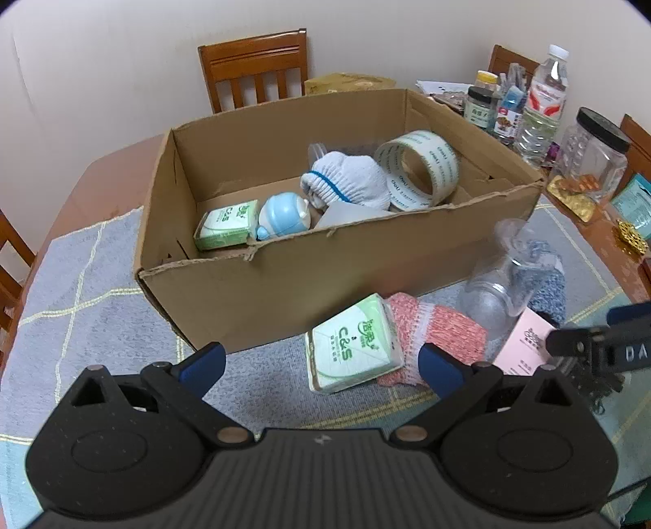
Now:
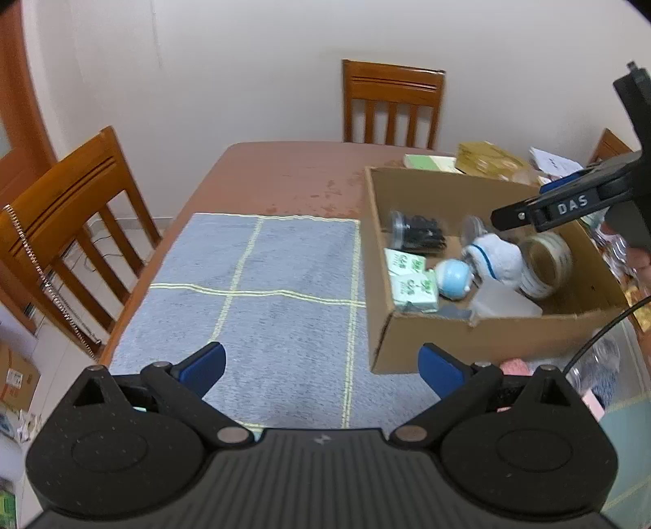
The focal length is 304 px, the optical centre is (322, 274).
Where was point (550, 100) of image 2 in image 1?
[428, 30]
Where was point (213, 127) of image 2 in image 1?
[93, 154]
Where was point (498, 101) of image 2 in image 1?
[370, 44]
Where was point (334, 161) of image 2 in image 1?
hidden
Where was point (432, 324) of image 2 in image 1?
[194, 274]
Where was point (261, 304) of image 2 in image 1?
[96, 311]
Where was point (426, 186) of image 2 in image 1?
[243, 128]
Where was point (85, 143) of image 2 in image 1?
out of view
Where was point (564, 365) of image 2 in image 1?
[482, 284]
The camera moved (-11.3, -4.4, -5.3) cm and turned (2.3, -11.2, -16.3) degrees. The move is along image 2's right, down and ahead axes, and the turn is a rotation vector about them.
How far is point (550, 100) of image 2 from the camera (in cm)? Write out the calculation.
Match in image 1: (428, 30)
Lens distortion: too large to triangulate
Depth by eye ≈ 86.0 cm
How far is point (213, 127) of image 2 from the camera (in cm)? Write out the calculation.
Match in image 1: (93, 154)
Lens distortion: too large to triangulate
Depth by eye ≈ 114.7 cm
